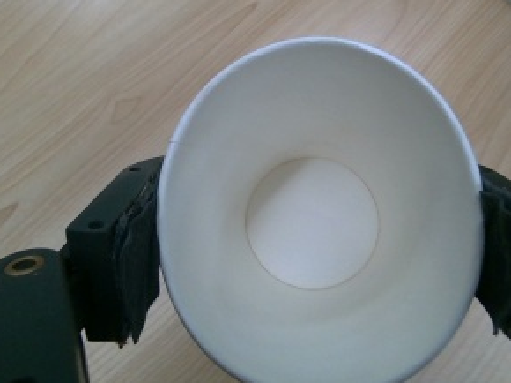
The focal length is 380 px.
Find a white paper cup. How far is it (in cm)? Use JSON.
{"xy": [319, 210], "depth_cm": 12.3}
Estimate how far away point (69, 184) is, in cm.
19.9
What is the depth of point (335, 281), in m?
0.119
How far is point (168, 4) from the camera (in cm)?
23.3
